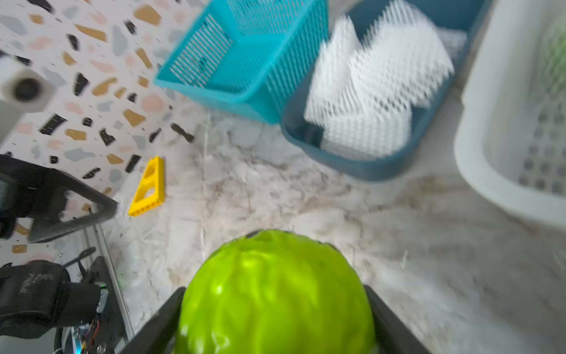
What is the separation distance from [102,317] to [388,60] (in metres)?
0.567

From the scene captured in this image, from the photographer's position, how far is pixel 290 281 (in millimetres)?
64

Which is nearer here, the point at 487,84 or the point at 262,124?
the point at 487,84

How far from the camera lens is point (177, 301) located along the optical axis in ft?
0.270

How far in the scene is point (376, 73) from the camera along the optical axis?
25.3 centimetres

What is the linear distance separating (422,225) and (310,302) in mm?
210

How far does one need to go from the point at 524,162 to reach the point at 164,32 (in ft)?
2.459

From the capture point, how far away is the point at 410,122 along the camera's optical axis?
243mm

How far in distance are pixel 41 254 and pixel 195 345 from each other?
2.655 feet

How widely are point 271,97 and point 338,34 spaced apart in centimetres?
11.4

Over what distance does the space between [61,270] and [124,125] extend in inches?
14.81

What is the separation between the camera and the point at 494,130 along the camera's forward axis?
15.2 centimetres

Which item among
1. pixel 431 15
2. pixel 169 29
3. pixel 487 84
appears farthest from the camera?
pixel 169 29

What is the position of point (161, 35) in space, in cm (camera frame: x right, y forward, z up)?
(-33.3, 58.0, 36.1)

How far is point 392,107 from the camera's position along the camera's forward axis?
0.241 meters

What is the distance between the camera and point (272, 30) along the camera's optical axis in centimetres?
48.6

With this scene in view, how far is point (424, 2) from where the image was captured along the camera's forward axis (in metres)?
0.281

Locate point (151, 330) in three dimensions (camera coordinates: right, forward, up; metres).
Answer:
(-0.041, 0.069, -0.045)

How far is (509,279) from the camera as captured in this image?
0.185 meters

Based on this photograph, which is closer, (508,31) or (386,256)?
(508,31)

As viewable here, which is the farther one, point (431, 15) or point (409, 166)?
point (431, 15)

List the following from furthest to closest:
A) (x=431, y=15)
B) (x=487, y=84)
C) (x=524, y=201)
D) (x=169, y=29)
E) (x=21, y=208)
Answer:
(x=169, y=29) → (x=431, y=15) → (x=21, y=208) → (x=487, y=84) → (x=524, y=201)

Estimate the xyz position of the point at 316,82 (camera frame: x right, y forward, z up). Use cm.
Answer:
(4.4, 29.3, 11.8)
